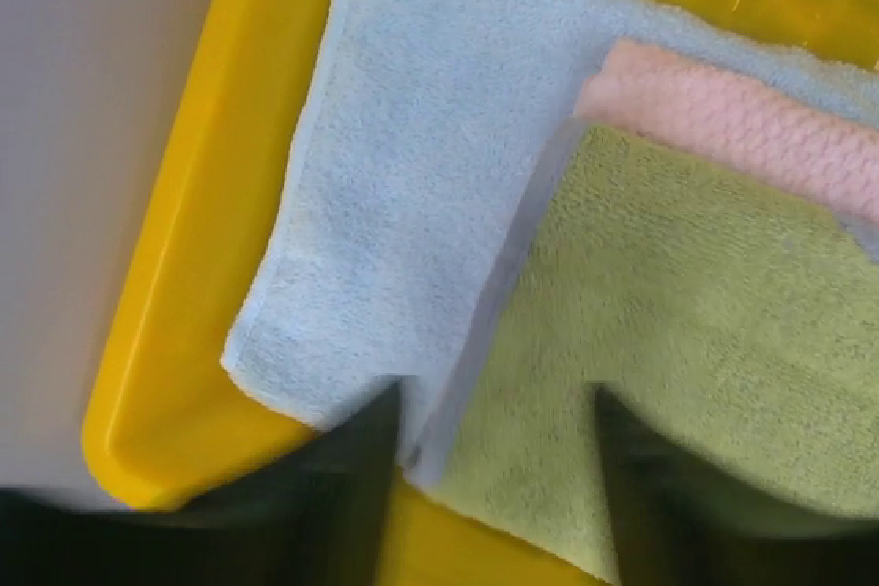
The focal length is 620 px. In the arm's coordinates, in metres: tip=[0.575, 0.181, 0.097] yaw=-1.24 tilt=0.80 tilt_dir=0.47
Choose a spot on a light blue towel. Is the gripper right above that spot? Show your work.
Light blue towel: pixel (411, 172)
Where the gripper would land: (511, 382)
Error right in the picture ≈ -0.038 m
Error up in the picture ≈ 0.063 m
Picture right, in the arm's axes = (cos(yaw), sin(yaw)) = (cos(-1.24), sin(-1.24)) = (0.325, -0.946)
Picture up, in the arm's axes = (-sin(yaw), cos(yaw)) = (0.946, 0.325)
Move = error right × picture right + error up × picture up = -0.038 × (0.325, -0.946) + 0.063 × (0.946, 0.325) = (0.047, 0.056) m
Goal = tip + move = (0.575, 0.181) + (0.047, 0.056) = (0.622, 0.237) m
Distance to move = √(0.047² + 0.056²) = 0.073 m
Lined up (within 0.02 m)? 0.073 ≥ 0.02, so no
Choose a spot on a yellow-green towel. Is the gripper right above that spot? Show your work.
Yellow-green towel: pixel (709, 363)
Where the gripper would land: (511, 382)
Error right in the picture ≈ 0.054 m
Error up in the picture ≈ 0.007 m
Picture right, in the arm's axes = (cos(yaw), sin(yaw)) = (cos(-1.24), sin(-1.24)) = (0.325, -0.946)
Picture up, in the arm's axes = (-sin(yaw), cos(yaw)) = (0.946, 0.325)
Move = error right × picture right + error up × picture up = 0.054 × (0.325, -0.946) + 0.007 × (0.946, 0.325) = (0.024, -0.049) m
Goal = tip + move = (0.575, 0.181) + (0.024, -0.049) = (0.599, 0.132) m
Distance to move = √(0.024² + (-0.049)²) = 0.055 m
Lined up (within 0.02 m)? 0.055 ≥ 0.02, so no
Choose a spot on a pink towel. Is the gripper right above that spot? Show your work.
Pink towel: pixel (804, 148)
Where the gripper would land: (511, 382)
Error right in the picture ≈ 0.077 m
Error up in the picture ≈ 0.065 m
Picture right, in the arm's axes = (cos(yaw), sin(yaw)) = (cos(-1.24), sin(-1.24)) = (0.325, -0.946)
Picture up, in the arm's axes = (-sin(yaw), cos(yaw)) = (0.946, 0.325)
Move = error right × picture right + error up × picture up = 0.077 × (0.325, -0.946) + 0.065 × (0.946, 0.325) = (0.087, -0.052) m
Goal = tip + move = (0.575, 0.181) + (0.087, -0.052) = (0.662, 0.129) m
Distance to move = √(0.087² + (-0.052)²) = 0.101 m
Lined up (within 0.02 m)? 0.101 ≥ 0.02, so no
